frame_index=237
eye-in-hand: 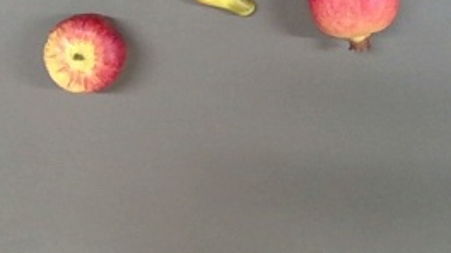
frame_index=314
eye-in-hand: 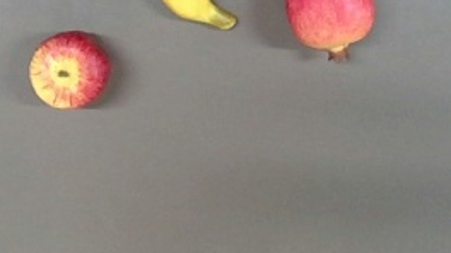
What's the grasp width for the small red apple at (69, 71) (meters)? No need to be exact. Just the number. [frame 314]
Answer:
0.07
